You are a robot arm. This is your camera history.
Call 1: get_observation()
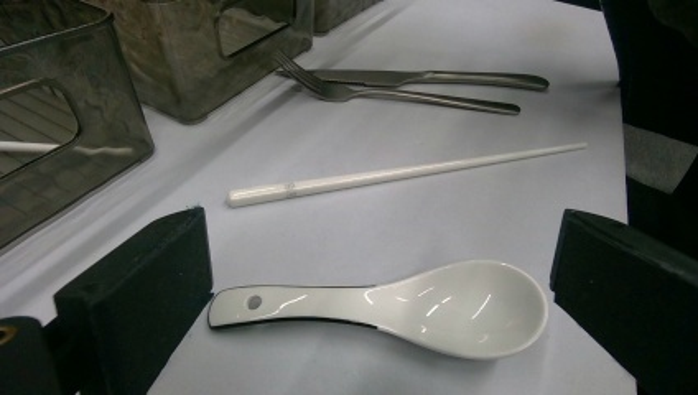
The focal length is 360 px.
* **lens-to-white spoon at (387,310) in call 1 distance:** 0.142 m
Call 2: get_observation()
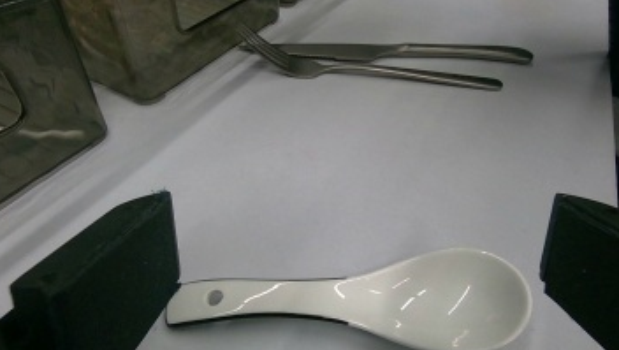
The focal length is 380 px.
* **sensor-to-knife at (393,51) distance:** 0.286 m
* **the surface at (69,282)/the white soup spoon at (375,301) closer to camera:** The surface at (69,282)
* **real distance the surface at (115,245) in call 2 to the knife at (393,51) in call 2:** 0.263 m
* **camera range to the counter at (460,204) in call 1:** 0.203 m
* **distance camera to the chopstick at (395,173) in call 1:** 0.211 m
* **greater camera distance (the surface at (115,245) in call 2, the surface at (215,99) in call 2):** The surface at (215,99) in call 2
